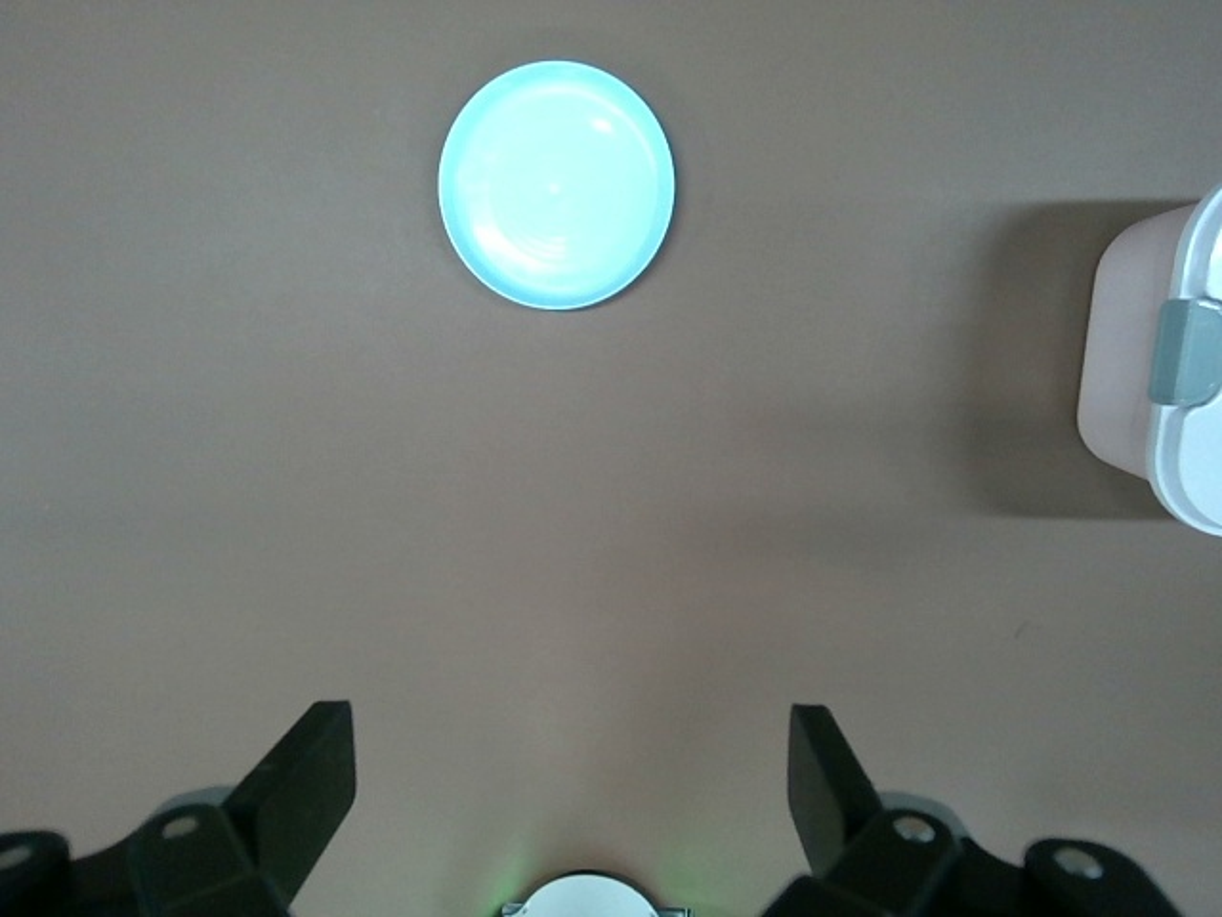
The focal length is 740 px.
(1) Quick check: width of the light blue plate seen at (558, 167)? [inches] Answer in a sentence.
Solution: The span of the light blue plate seen at (558, 167) from edge to edge is 7.3 in.
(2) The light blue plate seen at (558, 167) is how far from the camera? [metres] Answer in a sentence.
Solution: From where the picture was taken, the light blue plate seen at (558, 167) is about 0.584 m away.
